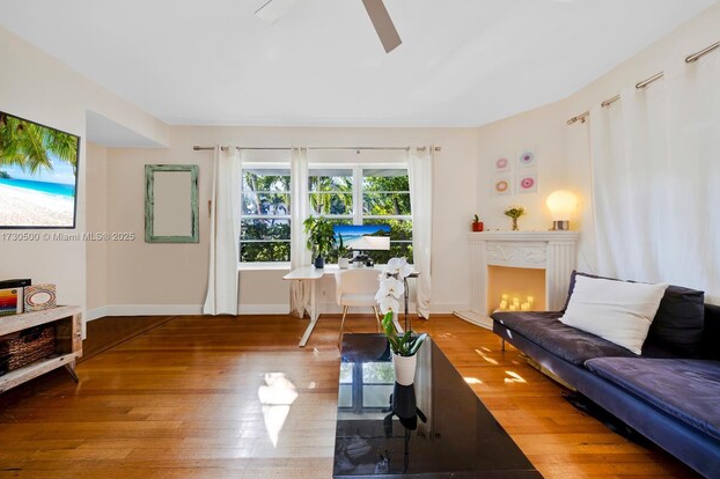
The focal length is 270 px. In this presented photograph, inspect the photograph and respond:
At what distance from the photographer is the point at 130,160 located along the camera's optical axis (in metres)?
3.61

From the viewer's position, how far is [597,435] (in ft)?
5.07

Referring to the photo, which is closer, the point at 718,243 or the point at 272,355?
the point at 718,243

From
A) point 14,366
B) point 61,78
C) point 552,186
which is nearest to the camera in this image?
point 14,366

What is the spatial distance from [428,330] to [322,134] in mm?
2874

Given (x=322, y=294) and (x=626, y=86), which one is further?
(x=322, y=294)

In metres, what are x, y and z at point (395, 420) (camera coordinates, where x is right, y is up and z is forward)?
(0.15, -0.76, 1.15)

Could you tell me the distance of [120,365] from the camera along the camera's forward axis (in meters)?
2.34

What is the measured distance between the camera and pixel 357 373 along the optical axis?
1561mm

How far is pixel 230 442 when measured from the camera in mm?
1490

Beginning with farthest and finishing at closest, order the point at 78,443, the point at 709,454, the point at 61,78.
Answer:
the point at 61,78 → the point at 78,443 → the point at 709,454

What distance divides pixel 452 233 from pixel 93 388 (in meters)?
3.88

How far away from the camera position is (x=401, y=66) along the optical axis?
93.9 inches

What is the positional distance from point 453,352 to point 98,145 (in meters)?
4.94

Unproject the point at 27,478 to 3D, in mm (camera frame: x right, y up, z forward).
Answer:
(-1568, -1126, 1272)

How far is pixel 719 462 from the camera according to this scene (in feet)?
3.39

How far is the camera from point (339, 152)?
3742 millimetres

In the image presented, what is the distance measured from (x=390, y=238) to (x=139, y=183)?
11.5 ft

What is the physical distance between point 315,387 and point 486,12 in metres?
2.85

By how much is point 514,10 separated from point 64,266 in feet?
13.1

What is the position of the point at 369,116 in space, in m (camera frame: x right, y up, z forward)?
(0.13, 1.56, 3.41)

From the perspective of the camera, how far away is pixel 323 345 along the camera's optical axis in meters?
2.74
